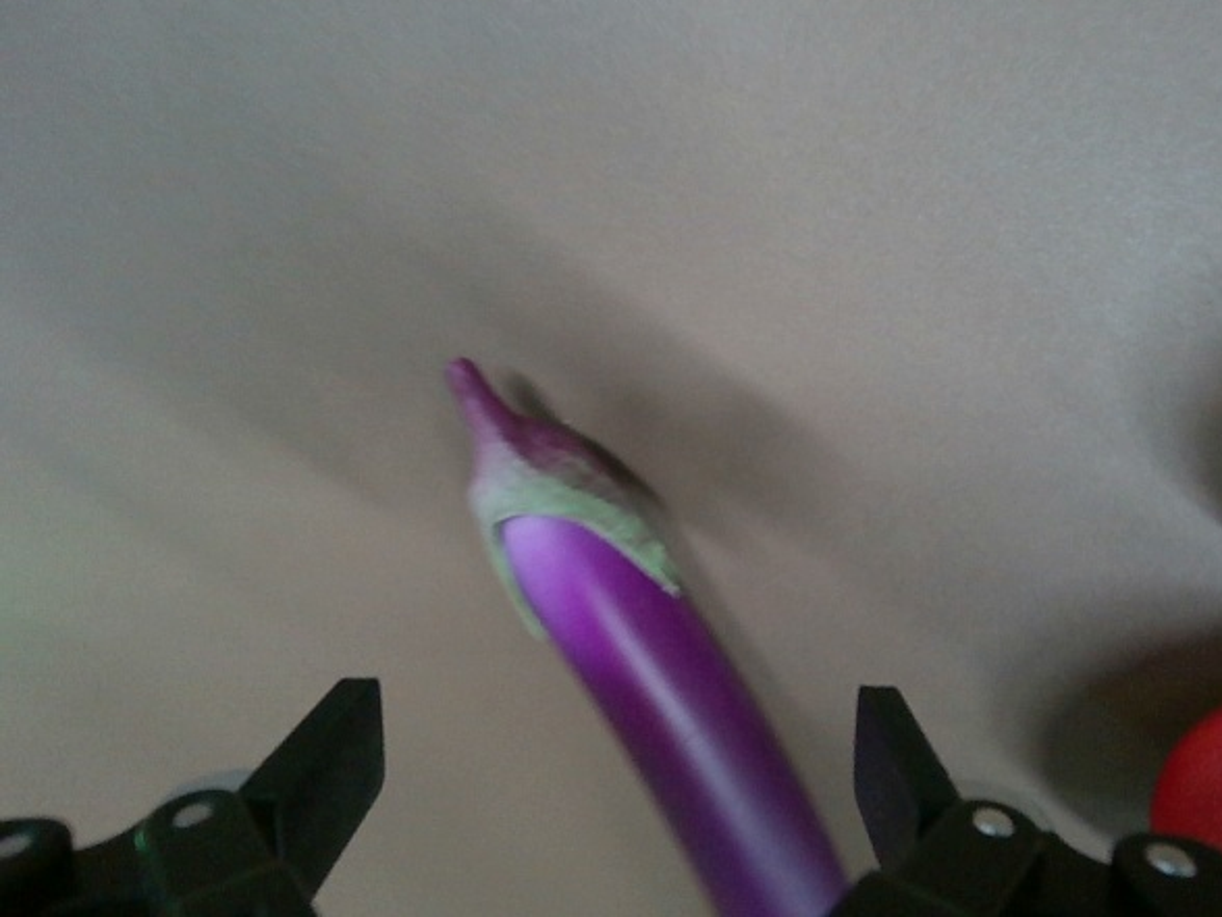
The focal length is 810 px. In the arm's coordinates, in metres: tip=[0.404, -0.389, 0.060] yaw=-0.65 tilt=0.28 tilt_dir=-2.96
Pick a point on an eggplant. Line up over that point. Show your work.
Eggplant: pixel (645, 666)
Going straight down, the gripper lands at: (663, 620)
Error right in the picture ~ -0.004 m
Error up in the picture ~ -0.010 m
Picture right, in the arm's axes = (cos(yaw), sin(yaw)) = (cos(-0.65), sin(-0.65)) = (0.796, -0.605)
Picture up, in the arm's axes = (-sin(yaw), cos(yaw)) = (0.605, 0.796)
Move = error right * picture right + error up * picture up = -0.004 * (0.796, -0.605) + (-0.010) * (0.605, 0.796) = (-0.009, -0.006) m
Goal = tip + move = (0.404, -0.389) + (-0.009, -0.006) = (0.395, -0.395) m
Distance to move = sqrt((-0.009)**2 + (-0.006)**2) = 0.011 m
Already lined up (within 0.02 m)? 0.011 < 0.02, so yes
